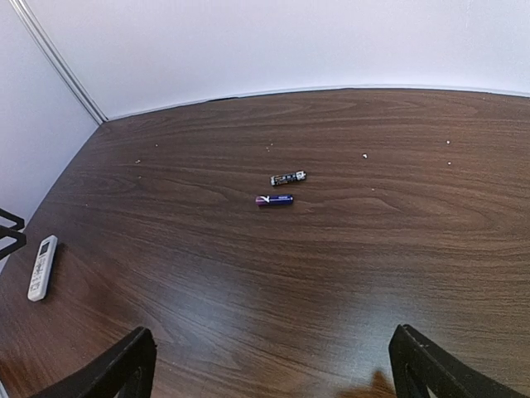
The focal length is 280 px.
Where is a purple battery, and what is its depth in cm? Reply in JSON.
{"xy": [271, 199], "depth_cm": 32.7}
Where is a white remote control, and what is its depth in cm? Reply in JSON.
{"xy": [46, 250], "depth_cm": 40.4}
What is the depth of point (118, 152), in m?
0.571
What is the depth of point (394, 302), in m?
0.219
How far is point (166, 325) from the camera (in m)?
0.273
